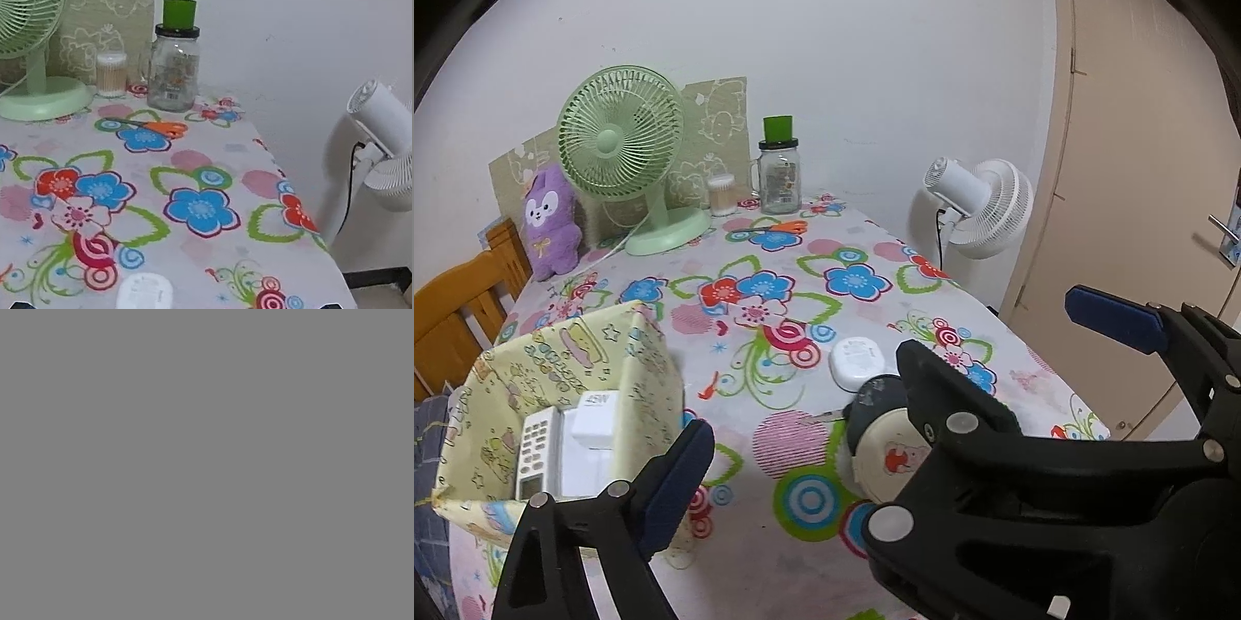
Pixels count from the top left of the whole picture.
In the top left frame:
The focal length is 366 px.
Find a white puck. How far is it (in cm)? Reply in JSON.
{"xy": [144, 299], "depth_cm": 26.6}
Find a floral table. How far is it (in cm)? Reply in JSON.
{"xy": [191, 158], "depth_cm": 47.4}
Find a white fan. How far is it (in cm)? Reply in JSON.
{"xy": [409, 151], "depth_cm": 61.4}
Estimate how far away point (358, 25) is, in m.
0.650
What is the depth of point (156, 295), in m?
0.270
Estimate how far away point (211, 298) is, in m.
0.297
